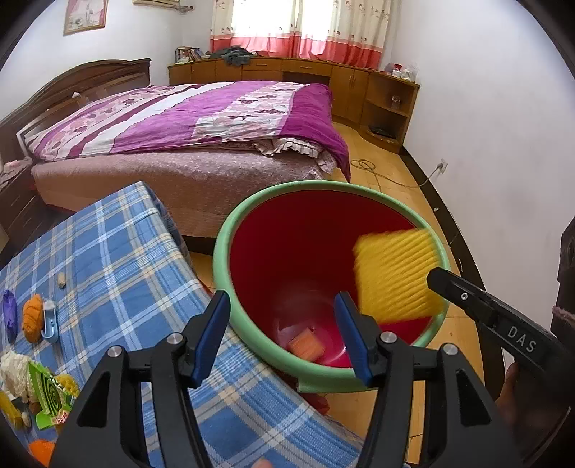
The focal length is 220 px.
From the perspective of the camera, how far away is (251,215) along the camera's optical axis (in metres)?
0.24

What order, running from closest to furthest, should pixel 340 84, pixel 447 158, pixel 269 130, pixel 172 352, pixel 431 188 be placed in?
pixel 172 352 → pixel 269 130 → pixel 447 158 → pixel 431 188 → pixel 340 84

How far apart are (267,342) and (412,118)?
231.7cm

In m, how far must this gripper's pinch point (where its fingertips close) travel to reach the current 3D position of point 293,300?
0.28

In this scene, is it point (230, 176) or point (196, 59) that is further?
point (196, 59)

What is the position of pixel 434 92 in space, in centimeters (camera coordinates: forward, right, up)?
(120.1, 122.9, 119.3)

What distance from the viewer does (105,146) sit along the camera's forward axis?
2.168 feet

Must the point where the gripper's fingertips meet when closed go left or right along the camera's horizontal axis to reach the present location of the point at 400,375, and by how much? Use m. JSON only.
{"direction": "right", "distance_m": 0.037}

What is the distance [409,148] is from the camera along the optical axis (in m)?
1.76

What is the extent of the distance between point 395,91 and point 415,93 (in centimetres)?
33.4

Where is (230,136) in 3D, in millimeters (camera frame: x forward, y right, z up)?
(595, -163, 302)

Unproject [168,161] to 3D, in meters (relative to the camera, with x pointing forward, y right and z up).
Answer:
(0.606, -0.373, 0.246)

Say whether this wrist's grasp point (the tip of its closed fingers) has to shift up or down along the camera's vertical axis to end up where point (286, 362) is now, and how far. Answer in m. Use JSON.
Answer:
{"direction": "down", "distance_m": 0.054}

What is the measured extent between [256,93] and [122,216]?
3.932 ft

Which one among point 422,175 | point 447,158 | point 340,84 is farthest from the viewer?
point 340,84

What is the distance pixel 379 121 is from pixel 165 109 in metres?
2.20

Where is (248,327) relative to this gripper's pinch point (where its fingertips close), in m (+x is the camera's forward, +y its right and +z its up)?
(0.023, -0.027, -0.032)

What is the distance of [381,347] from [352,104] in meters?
2.81

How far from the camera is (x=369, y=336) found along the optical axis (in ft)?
0.25

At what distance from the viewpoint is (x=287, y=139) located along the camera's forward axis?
22.01 inches

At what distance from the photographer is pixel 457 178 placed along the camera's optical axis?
41.40 inches

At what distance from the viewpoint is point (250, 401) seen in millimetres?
132

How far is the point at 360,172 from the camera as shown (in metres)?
1.57

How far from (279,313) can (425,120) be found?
6.429ft

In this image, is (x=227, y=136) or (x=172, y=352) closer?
(x=172, y=352)

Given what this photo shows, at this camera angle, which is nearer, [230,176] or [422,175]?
[230,176]

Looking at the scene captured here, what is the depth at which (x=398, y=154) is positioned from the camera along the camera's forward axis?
6.520 feet
